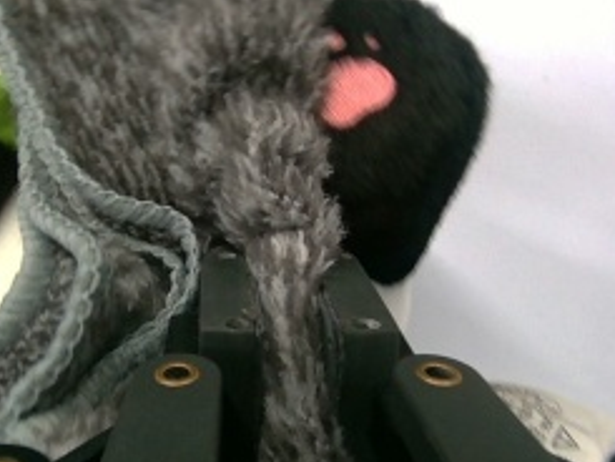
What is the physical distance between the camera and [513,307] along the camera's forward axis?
0.182 metres

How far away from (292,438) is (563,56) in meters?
0.198

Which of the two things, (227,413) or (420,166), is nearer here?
(227,413)

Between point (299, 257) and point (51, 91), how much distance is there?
6.1 cm

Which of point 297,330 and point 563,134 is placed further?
point 563,134

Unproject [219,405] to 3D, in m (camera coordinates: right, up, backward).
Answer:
(-0.011, -0.021, -0.064)

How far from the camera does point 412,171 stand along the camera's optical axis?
0.125 meters

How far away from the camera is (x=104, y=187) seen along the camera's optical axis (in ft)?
0.346

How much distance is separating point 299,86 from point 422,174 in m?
0.036

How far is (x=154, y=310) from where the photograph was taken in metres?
0.102

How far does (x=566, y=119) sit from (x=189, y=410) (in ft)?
0.622

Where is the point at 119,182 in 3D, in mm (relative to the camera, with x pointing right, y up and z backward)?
(-38, 10, -108)

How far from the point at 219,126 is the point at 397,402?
0.061 metres

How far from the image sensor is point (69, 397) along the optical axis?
8.8 centimetres

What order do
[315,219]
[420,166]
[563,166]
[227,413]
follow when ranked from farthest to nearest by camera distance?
[563,166] → [420,166] → [315,219] → [227,413]

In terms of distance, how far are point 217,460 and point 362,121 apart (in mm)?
73

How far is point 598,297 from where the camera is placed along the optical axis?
0.176 m

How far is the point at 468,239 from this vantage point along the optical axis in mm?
197

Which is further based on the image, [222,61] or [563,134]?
[563,134]

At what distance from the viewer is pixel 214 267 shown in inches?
3.63

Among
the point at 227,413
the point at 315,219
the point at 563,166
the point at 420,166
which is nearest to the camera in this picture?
the point at 227,413

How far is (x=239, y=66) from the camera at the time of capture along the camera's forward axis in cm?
10.7

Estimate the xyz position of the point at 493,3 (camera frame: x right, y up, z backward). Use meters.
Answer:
(0.076, 0.095, -0.245)
